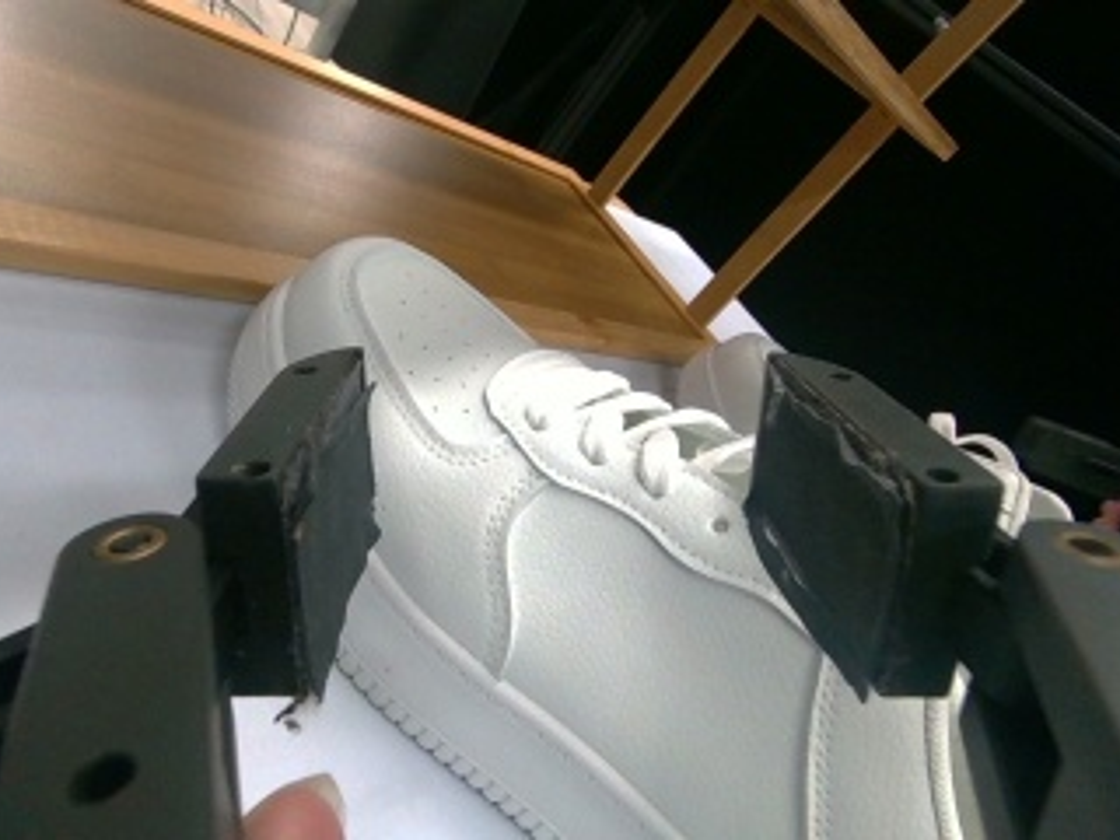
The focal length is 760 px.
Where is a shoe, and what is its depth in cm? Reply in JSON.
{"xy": [575, 642], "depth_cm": 17.1}
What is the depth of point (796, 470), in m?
0.098
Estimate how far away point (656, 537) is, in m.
0.173
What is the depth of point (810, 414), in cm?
9.4
